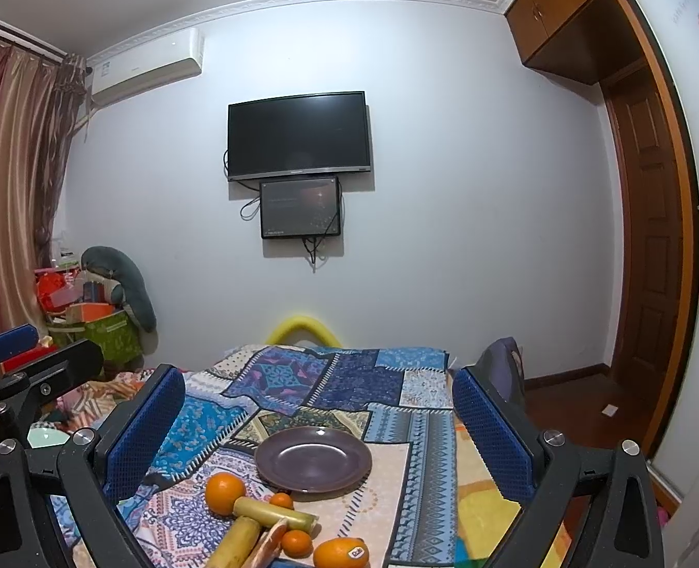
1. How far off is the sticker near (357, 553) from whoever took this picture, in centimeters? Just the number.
25.0
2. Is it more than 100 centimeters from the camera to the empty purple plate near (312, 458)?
no
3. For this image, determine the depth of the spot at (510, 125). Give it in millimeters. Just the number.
1489
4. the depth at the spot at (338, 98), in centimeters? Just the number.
141.5
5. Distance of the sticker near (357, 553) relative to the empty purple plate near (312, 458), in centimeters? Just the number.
24.8
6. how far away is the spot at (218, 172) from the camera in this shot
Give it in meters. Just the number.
1.519
